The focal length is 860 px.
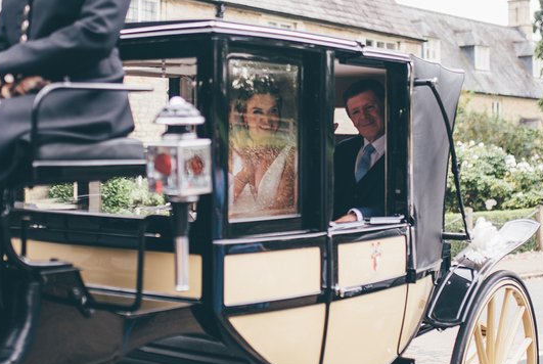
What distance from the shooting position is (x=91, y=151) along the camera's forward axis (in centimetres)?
268

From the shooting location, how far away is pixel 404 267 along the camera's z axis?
4037mm

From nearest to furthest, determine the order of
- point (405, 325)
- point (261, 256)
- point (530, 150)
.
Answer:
1. point (261, 256)
2. point (405, 325)
3. point (530, 150)

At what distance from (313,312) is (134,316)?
0.88 m

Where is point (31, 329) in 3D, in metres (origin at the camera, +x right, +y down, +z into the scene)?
(-0.70, 0.43, 2.52)

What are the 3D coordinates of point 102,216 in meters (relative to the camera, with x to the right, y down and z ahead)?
(-0.67, 0.14, 3.41)

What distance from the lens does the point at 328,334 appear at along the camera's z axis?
3.51 m

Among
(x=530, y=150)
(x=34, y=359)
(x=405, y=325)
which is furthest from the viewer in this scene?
(x=530, y=150)

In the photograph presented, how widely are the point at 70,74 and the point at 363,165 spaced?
7.03ft

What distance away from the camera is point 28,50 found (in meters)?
2.65

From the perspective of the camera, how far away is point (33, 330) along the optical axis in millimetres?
2524

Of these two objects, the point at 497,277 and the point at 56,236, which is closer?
the point at 56,236

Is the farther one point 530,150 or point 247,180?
point 530,150

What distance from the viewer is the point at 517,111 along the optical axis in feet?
145

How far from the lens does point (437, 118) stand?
4354 mm

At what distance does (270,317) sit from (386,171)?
1232 millimetres

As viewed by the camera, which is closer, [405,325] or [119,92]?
[119,92]

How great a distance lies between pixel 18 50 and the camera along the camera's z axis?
8.71 ft

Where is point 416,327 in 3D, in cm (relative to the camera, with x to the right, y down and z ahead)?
(71, 71, 429)

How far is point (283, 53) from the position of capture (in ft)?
10.8

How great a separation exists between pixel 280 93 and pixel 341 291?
85 centimetres

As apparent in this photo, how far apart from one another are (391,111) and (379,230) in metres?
0.65

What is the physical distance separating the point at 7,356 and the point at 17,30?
3.74ft
